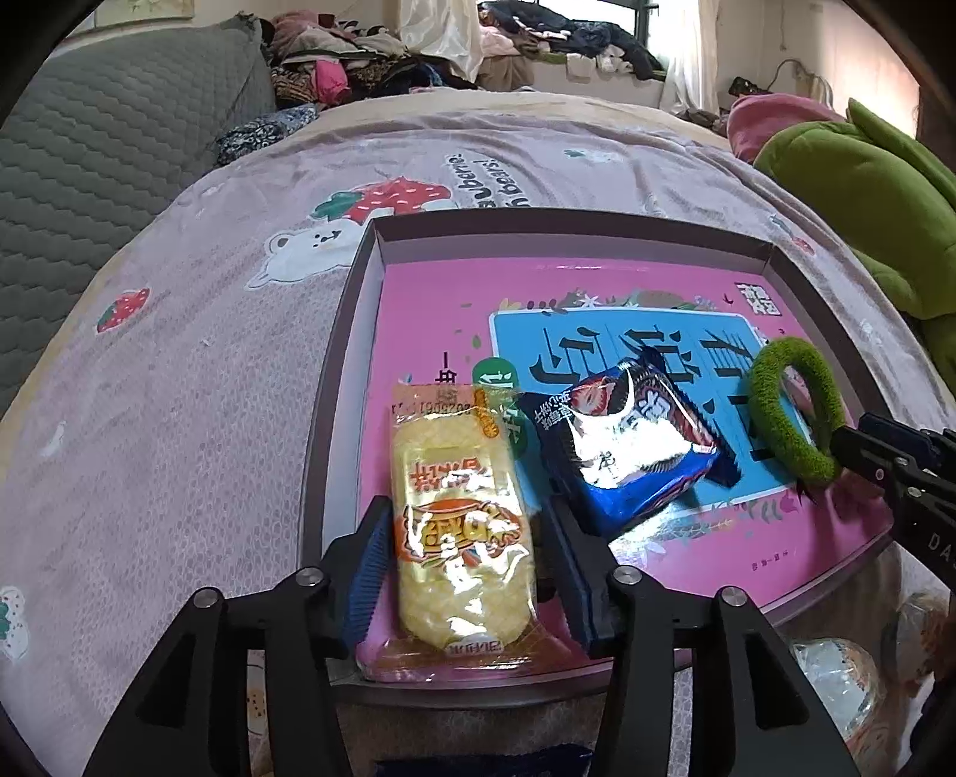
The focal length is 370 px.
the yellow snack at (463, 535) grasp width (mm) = 37
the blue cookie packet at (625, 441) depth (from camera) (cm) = 11.3
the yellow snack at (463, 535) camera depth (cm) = 9.7
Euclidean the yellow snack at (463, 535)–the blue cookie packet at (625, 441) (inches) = 2.4
